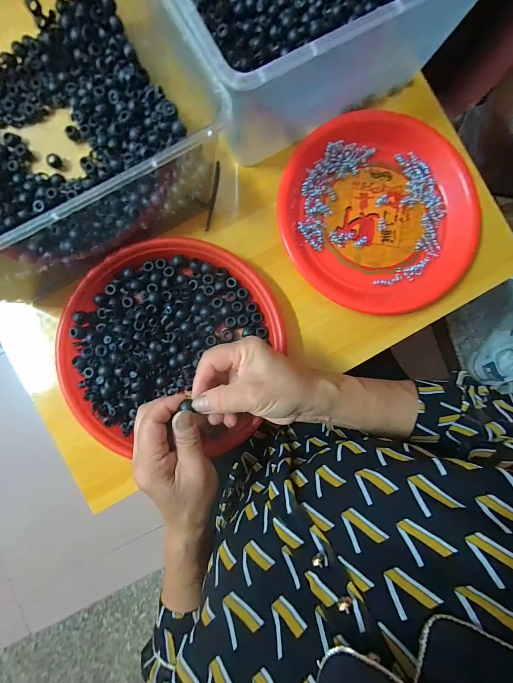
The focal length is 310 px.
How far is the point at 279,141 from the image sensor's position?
1.191ft

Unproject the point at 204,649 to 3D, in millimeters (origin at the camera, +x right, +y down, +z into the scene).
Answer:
(-33, 196, 195)

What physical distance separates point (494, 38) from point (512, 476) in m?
1.133

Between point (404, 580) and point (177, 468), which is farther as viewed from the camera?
point (177, 468)

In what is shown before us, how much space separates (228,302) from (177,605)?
292mm

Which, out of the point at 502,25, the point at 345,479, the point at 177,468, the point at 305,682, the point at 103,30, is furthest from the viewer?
the point at 502,25

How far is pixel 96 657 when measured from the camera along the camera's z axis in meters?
0.826

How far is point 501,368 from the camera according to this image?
790 mm

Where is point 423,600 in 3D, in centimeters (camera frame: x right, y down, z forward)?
(8.7, 13.5, 15.9)

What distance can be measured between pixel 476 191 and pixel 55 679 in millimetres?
1412

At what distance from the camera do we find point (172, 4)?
219mm

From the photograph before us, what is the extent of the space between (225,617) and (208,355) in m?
0.181

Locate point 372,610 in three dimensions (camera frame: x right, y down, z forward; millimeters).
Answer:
(64, 149, 169)

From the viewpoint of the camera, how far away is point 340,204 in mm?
366

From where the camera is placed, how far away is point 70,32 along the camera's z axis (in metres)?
0.328

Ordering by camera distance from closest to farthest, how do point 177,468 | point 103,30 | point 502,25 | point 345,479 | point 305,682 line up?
point 305,682
point 345,479
point 177,468
point 103,30
point 502,25

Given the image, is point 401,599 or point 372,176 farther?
point 372,176

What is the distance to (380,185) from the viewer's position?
37.2 cm

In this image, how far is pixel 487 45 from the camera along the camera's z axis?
2.616ft

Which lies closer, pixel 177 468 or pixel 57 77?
pixel 177 468

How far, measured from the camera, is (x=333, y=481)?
0.224 metres

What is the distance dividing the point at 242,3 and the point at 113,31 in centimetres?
14.8

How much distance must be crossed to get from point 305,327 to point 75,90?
37.6cm
